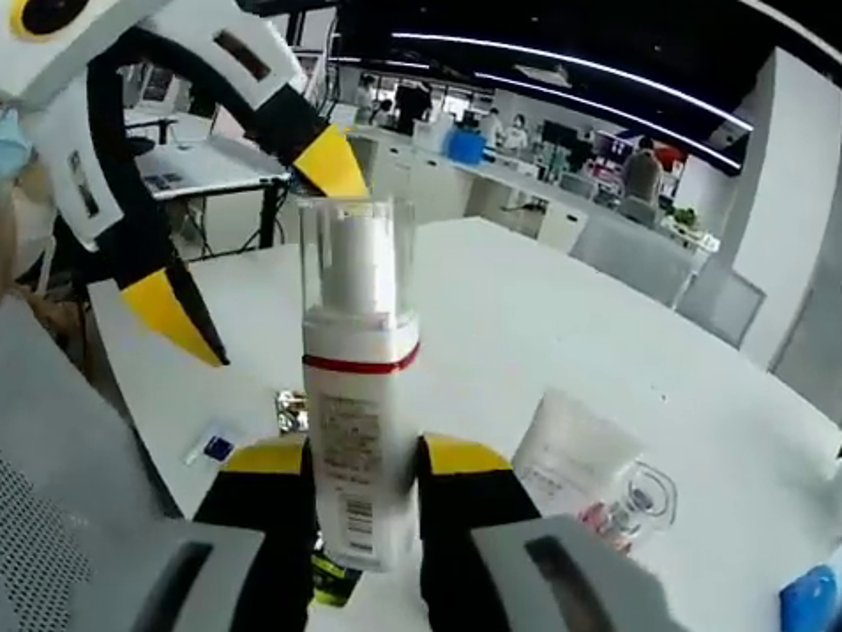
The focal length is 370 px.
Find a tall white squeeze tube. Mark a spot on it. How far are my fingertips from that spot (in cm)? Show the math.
Where the fingertips would meet: at (400, 422), depth ~ 12.8 cm
Tall white squeeze tube: at (359, 244), depth ~ 8.3 cm
Forward = object depth - fingertip depth = 8.3 - 12.8 = -4.5 cm
Right of the fingertips ~ -1.4 cm
Down from the fingertips ~ -6.1 cm
Distance = sqrt(forward**2 + right**2 + down**2) = sqrt((-4.5)**2 + (-1.4)**2 + (-6.1)**2) = 7.7 cm
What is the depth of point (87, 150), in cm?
10.0
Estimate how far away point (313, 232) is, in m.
0.088
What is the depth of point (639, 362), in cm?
53.9
